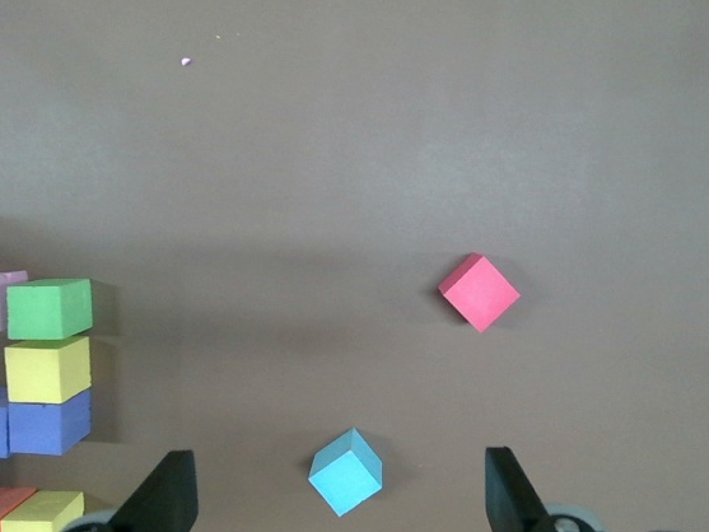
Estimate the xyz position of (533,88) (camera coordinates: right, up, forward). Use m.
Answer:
(0.204, 0.201, 0.551)

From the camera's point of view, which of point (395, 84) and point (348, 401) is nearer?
point (395, 84)

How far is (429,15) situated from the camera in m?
0.549

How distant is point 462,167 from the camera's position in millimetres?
564

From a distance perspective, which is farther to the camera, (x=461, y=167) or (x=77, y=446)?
(x=77, y=446)

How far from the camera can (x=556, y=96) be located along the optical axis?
551mm

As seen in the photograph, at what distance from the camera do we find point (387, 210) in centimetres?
57.4

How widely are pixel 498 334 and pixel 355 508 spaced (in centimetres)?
28.3

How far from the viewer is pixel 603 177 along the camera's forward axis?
557mm

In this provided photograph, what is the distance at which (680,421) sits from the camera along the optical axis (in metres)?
0.580

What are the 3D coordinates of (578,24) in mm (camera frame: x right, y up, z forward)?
(251, 270, 541)

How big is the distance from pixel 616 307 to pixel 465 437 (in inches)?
9.45

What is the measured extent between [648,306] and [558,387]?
5.68 inches

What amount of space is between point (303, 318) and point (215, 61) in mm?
311

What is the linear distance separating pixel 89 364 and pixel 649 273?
682 millimetres

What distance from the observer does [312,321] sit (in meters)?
0.591

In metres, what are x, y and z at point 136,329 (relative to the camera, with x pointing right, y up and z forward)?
(-0.263, -0.077, 0.604)

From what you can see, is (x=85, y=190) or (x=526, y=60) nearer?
(x=526, y=60)

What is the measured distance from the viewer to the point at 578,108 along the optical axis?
0.551m

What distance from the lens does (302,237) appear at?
0.582 m

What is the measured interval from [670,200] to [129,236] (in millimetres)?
636
